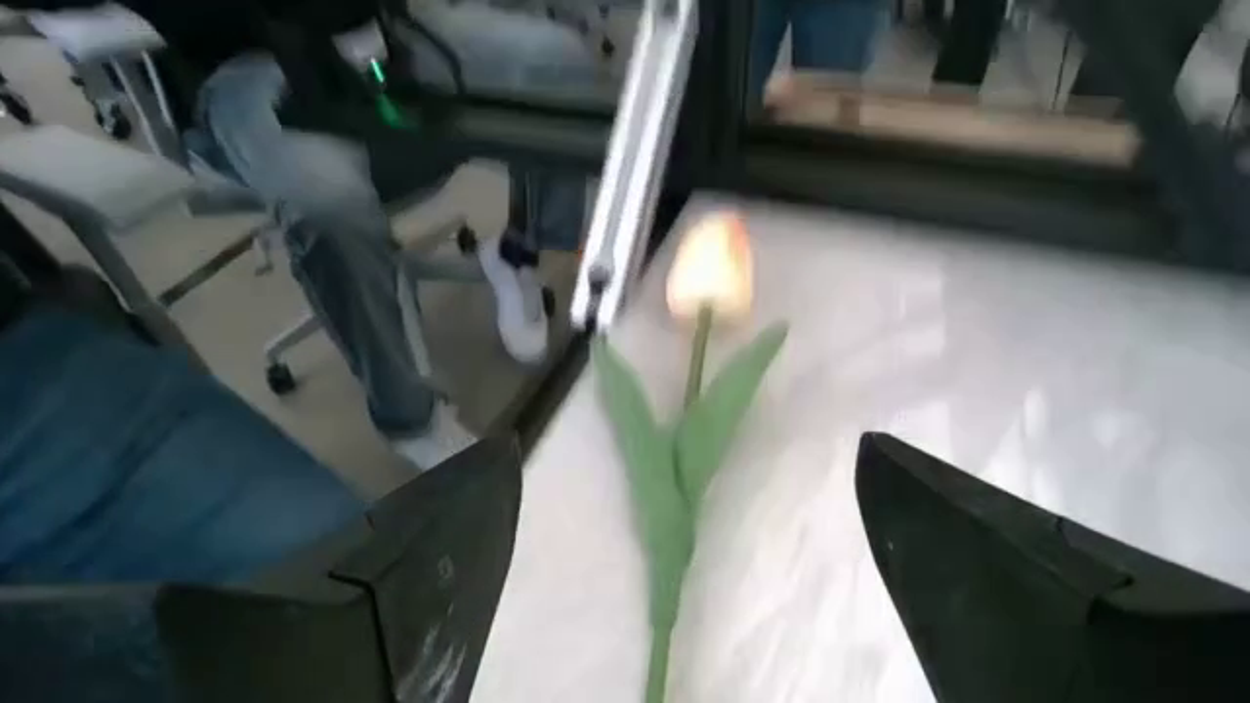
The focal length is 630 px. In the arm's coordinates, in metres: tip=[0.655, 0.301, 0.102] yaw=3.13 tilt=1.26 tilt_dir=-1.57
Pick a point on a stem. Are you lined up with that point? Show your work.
Stem: pixel (698, 360)
Spot straight below the gripper: (695, 664)
Error right in the picture ~ 0.007 m
Error up in the picture ~ 0.093 m
Picture right, in the arm's axes = (cos(yaw), sin(yaw)) = (cos(3.13), sin(3.13)) = (-1.000, 0.012)
Picture up, in the arm's axes = (-sin(yaw), cos(yaw)) = (-0.012, -1.000)
Move = error right * picture right + error up * picture up = 0.007 * (-1.000, 0.012) + 0.093 * (-0.012, -1.000) = (-0.008, -0.093) m
New position = tip + move = (0.655, 0.301) + (-0.008, -0.093) = (0.647, 0.208) m
Distance to move = sqrt((-0.008)**2 + (-0.093)**2) = 0.093 m
Lined up (within 0.02 m)? 0.093 >= 0.02, so no
